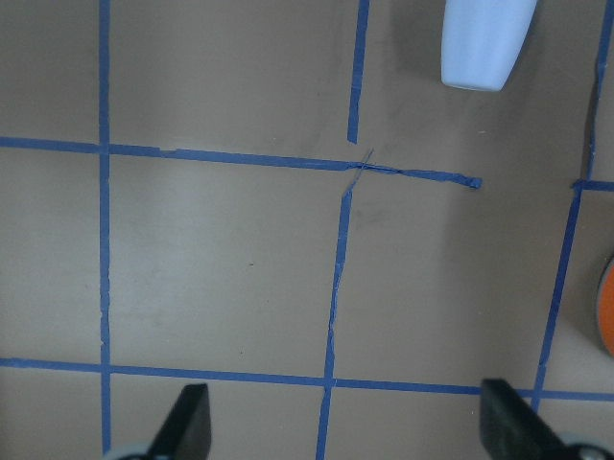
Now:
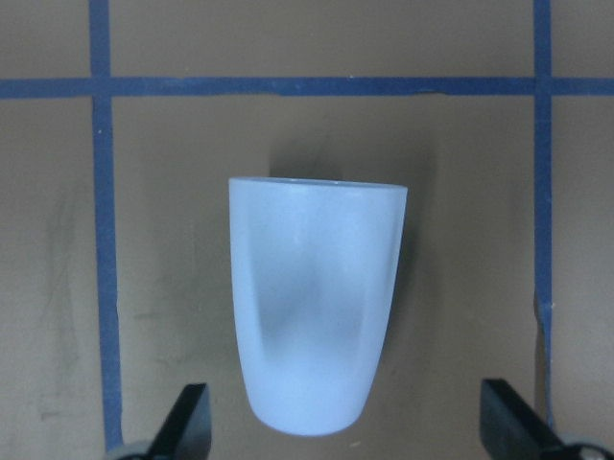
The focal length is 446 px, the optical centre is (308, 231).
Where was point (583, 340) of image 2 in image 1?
out of view
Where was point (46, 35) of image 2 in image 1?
out of view
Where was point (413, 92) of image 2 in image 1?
out of view
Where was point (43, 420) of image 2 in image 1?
[317, 95]
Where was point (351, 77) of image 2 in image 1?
out of view
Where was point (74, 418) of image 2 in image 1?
[334, 96]
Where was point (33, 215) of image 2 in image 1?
out of view
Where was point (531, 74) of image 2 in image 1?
out of view
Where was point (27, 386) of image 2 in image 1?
[311, 75]
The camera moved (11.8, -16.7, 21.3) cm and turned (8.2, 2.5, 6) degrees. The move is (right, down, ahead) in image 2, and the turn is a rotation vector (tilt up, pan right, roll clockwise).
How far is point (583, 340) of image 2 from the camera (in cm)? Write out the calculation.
In image 1: out of view, so can't triangulate
Depth ≈ 24.9 cm
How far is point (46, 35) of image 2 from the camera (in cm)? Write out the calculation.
In image 1: out of view, so can't triangulate
Depth ≈ 22.4 cm
